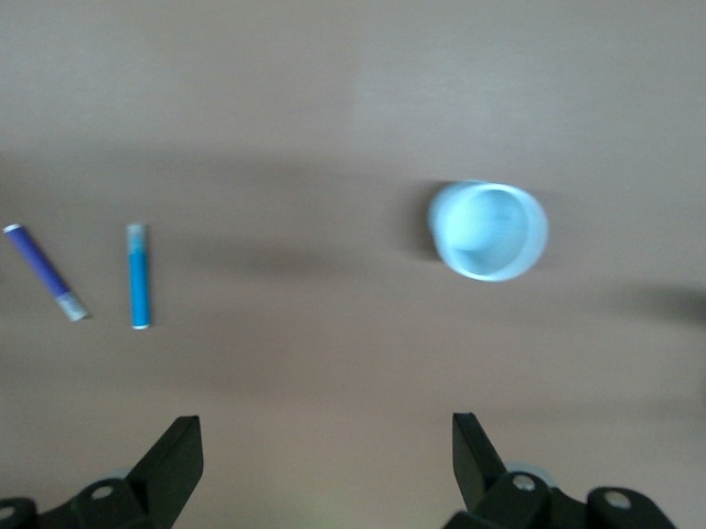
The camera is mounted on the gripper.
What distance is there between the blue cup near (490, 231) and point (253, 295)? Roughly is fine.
approx 285 mm

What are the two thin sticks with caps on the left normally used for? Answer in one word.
Writing

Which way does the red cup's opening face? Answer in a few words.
The cup is light blue, opening upward.

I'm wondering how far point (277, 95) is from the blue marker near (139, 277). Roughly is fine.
Around 265 mm, point to point.

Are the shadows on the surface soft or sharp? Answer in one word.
Soft

